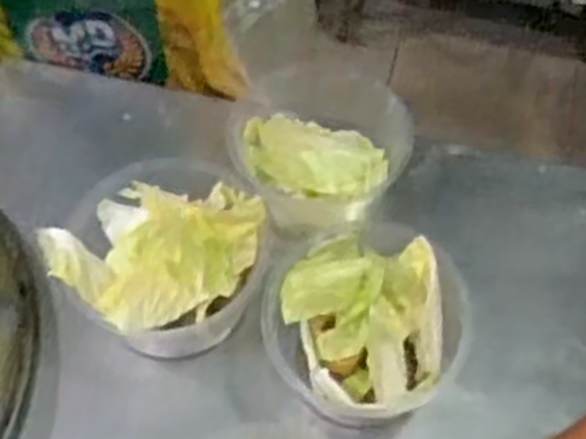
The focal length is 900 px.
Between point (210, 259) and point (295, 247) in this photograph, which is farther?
point (295, 247)

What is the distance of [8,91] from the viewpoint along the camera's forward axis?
86.3cm

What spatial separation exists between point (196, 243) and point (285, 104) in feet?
0.681

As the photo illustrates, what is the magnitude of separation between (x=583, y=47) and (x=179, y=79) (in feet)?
3.797

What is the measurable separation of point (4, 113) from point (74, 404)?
297 mm

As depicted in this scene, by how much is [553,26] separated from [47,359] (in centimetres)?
133.5

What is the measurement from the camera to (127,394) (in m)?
0.701

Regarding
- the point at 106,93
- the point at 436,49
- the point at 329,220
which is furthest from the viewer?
the point at 436,49

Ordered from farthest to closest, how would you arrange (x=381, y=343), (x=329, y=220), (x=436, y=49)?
(x=436, y=49)
(x=329, y=220)
(x=381, y=343)

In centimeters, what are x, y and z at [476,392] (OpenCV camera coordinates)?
(14.0, 13.3, 69.0)

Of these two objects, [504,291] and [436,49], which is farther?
[436,49]

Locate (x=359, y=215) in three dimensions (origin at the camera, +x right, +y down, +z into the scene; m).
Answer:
(0.050, -0.003, 0.673)

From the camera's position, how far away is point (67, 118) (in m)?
0.839

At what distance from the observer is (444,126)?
74.16 inches

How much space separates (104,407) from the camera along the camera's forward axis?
695mm

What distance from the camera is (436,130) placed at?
74.43 inches

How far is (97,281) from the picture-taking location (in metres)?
0.657

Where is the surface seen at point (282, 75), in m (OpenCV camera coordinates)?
(-0.009, -0.123, 0.768)

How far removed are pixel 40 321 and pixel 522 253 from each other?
38.8cm

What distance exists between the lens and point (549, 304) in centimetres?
72.3

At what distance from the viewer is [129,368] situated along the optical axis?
0.708 meters

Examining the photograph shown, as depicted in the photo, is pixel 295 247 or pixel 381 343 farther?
pixel 295 247

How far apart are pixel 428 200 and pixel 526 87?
1.149 m
